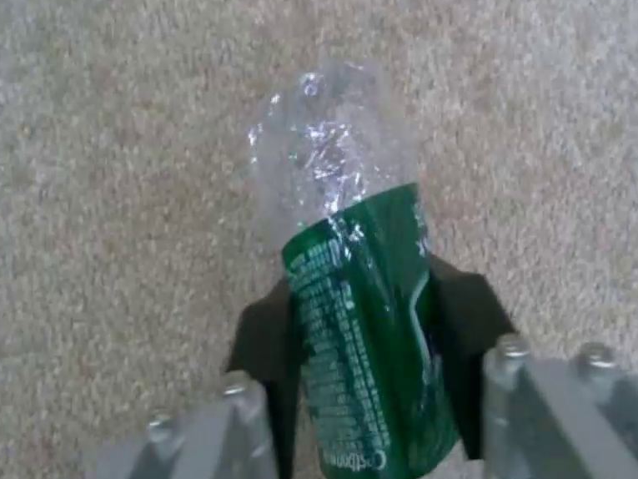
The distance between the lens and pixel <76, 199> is 15.4 cm.
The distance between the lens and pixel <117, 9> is 16.5 cm.
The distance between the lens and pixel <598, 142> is 19.2 cm.
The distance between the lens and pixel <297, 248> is 11.0 cm.
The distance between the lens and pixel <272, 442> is 8.7 cm.
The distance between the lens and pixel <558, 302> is 17.7 cm.
